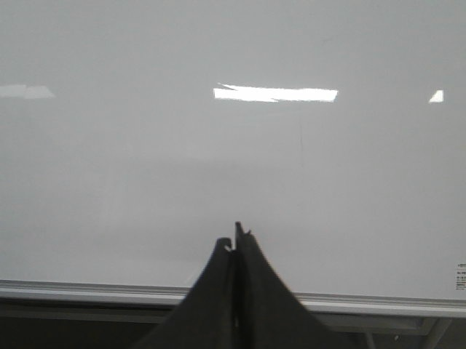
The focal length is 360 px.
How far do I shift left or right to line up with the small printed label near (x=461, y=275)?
Right: 0.235 metres.
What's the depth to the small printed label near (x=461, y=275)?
Roughly 0.376 metres.
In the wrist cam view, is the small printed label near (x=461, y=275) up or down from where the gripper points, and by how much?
Down: 0.168 metres.
